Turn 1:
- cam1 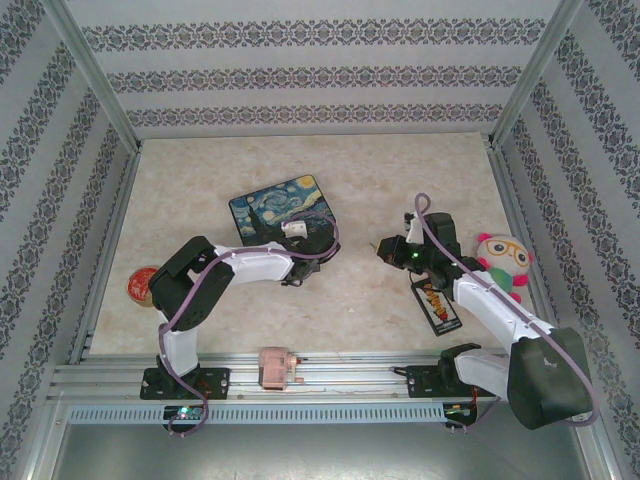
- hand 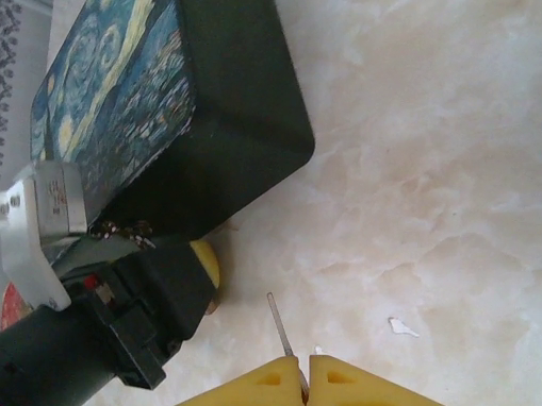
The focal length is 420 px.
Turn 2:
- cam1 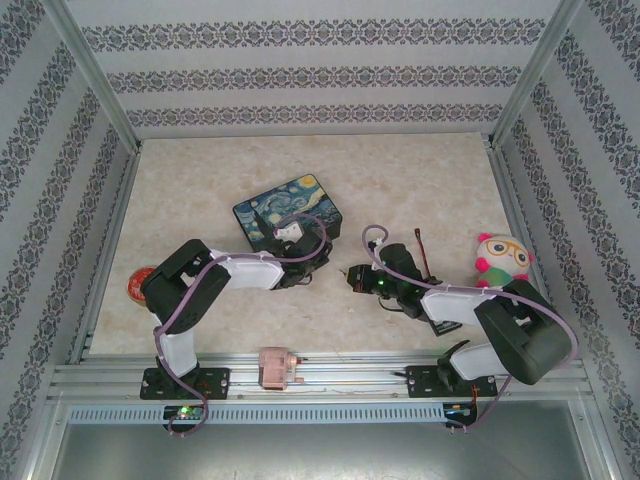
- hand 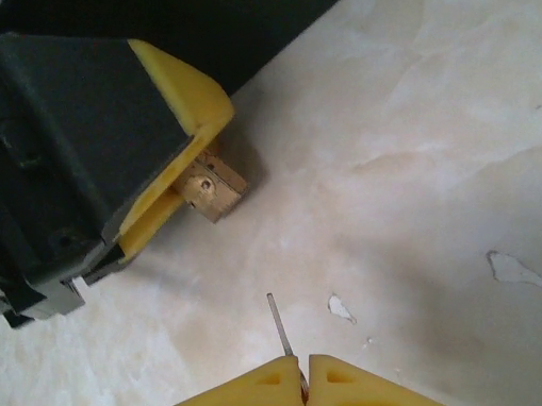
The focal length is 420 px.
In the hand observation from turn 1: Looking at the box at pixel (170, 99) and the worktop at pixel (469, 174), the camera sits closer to the worktop.
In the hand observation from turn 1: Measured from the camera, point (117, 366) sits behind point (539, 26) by 5.8 cm.
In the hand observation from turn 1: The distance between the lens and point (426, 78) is 20.0 cm.
